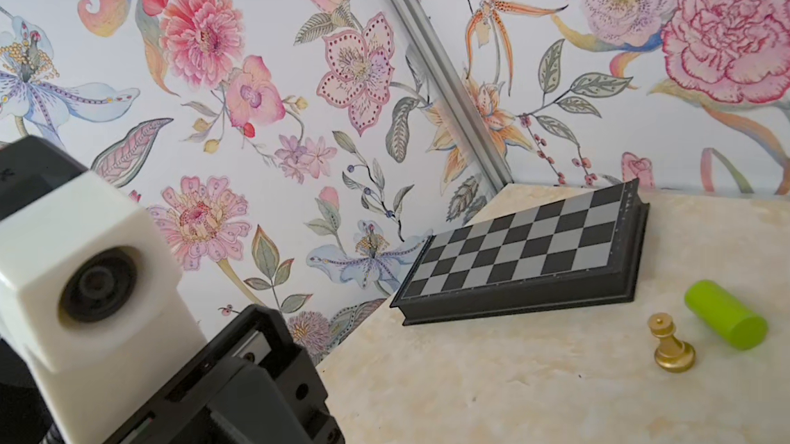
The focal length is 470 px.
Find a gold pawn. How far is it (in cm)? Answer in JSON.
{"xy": [674, 356], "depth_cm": 38.7}
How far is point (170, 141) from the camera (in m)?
0.696
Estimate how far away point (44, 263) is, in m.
0.089
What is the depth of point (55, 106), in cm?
63.8
